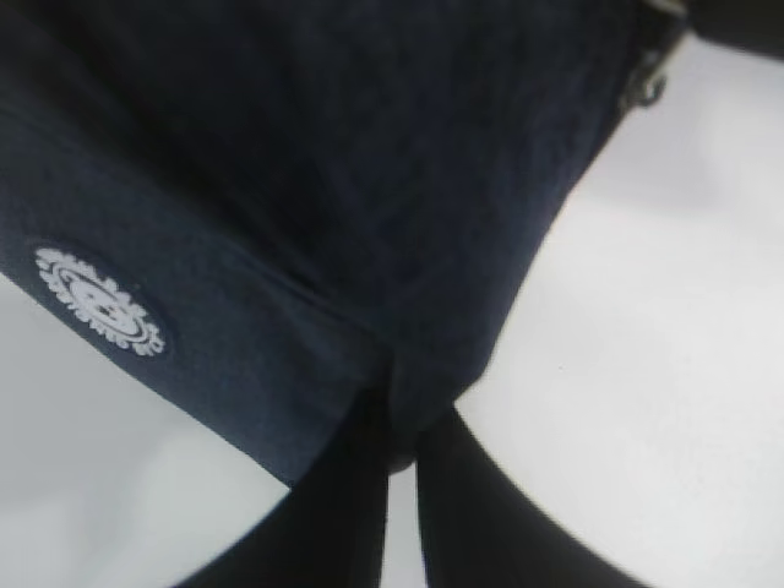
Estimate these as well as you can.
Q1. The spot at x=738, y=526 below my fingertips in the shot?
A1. Yes.

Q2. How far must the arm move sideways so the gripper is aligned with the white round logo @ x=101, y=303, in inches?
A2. Left: 2.8 in.

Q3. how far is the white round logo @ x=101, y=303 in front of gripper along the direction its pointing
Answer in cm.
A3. 3.1 cm.

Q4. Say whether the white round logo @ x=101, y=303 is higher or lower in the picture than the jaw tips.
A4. Higher.

